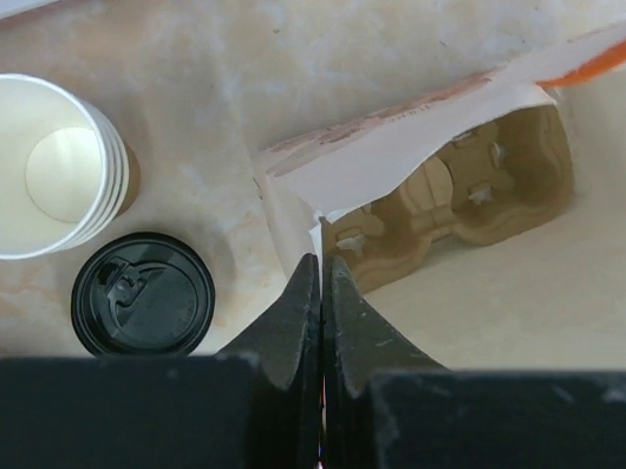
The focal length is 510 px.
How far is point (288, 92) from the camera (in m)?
0.385
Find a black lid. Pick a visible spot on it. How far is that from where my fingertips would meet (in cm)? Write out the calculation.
Where the fingertips would meet: pixel (323, 268), depth ≈ 14.9 cm
Black lid: pixel (143, 290), depth ≈ 35.2 cm
Ahead = object depth − fingertip depth = 35.2 − 14.9 = 20.3 cm
Right of the fingertips ≈ -12.5 cm
Down from the fingertips ≈ 4.1 cm
Straight-line distance = √(ahead² + right² + down²) = √(20.3² + (-12.5)² + 4.1²) = 24.2 cm
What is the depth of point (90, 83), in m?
0.368
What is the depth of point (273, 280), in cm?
38.5
